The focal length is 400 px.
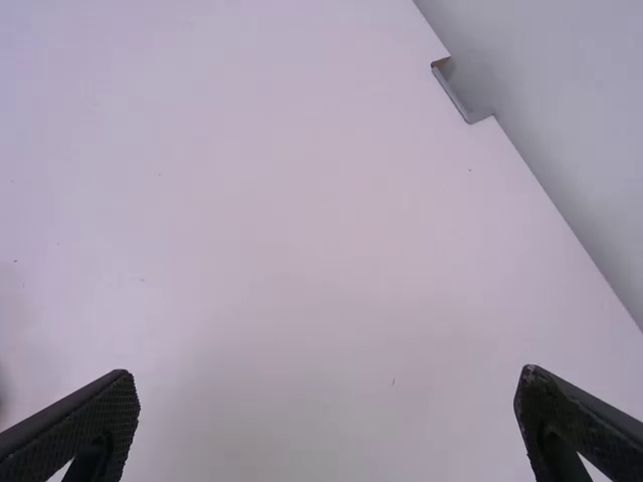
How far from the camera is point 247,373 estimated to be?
0.731 ft

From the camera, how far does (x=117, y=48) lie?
26.2 cm

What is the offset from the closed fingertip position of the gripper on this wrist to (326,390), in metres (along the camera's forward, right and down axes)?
(0.137, 0.001, 0.050)

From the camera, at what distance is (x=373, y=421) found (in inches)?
9.18

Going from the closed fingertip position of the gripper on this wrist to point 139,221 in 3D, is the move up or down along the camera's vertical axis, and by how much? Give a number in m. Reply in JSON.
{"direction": "up", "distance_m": 0.049}

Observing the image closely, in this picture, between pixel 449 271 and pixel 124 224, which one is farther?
pixel 449 271

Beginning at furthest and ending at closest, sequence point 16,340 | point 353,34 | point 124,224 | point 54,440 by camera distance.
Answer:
point 353,34
point 124,224
point 16,340
point 54,440

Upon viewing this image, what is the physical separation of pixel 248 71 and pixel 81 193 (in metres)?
0.14

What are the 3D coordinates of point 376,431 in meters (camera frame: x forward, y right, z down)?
(0.232, 0.032, 0.110)

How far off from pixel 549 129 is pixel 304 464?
0.32 meters

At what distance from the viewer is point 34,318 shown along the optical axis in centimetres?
20.3

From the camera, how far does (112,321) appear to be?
8.35 inches

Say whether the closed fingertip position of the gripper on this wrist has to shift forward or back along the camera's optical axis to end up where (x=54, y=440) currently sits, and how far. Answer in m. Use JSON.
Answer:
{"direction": "back", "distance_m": 0.027}

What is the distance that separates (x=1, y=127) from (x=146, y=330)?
0.483 ft

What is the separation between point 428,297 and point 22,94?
285 millimetres

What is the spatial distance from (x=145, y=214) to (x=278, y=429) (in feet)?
0.48

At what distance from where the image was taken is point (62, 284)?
21.1 centimetres

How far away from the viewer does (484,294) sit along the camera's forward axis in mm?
282

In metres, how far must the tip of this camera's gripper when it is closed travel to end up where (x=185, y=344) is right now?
0.15

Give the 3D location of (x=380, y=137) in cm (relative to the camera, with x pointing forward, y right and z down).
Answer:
(30.1, 4.4, -8.3)

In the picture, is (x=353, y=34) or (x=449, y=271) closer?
(x=449, y=271)

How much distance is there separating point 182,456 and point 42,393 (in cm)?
7.6

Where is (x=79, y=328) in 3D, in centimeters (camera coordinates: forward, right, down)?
(20.7, -12.9, 4.4)

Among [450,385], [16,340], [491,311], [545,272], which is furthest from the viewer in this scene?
[545,272]

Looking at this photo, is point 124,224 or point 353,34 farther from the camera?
point 353,34

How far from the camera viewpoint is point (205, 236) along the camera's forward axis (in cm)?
24.0

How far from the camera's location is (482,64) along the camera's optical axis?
0.35 metres
